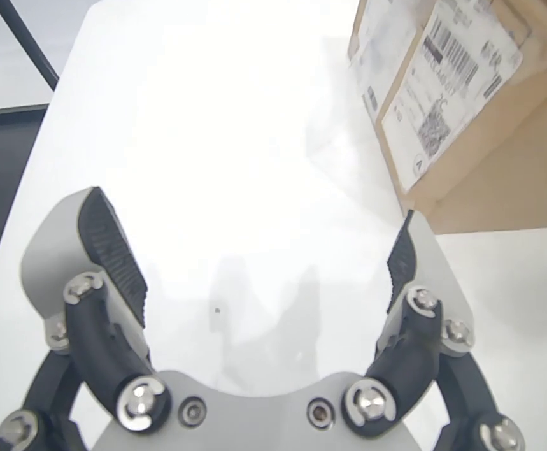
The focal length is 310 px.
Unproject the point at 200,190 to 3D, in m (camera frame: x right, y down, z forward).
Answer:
(-0.062, -0.030, 0.254)

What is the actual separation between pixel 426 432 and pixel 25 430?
20.7cm

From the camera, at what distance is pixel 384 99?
0.258 m

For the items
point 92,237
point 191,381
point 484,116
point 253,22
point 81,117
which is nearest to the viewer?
point 191,381

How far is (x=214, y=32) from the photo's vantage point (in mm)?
350

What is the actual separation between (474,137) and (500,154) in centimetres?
1.6

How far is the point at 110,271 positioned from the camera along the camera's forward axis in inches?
3.56

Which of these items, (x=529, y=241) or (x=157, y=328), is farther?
(x=529, y=241)

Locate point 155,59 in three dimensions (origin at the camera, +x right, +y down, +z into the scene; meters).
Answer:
(-0.136, -0.191, 0.325)

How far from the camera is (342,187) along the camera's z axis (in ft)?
0.860

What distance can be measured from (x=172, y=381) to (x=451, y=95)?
0.655 ft

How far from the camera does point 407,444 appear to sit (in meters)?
0.059

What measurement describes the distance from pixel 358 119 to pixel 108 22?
341mm

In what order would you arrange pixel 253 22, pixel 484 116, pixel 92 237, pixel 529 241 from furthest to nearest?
pixel 253 22, pixel 529 241, pixel 484 116, pixel 92 237

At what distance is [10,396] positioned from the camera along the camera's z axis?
0.181m

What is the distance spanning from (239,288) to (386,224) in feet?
0.413

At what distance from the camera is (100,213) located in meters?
0.098

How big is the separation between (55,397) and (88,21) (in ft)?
1.501

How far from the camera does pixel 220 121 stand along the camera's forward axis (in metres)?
0.288

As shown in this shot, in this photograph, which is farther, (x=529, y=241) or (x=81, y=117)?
(x=81, y=117)

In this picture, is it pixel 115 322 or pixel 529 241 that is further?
pixel 529 241

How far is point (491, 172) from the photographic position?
168mm

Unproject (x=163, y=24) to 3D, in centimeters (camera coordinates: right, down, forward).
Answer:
(-14.0, -25.6, 35.4)
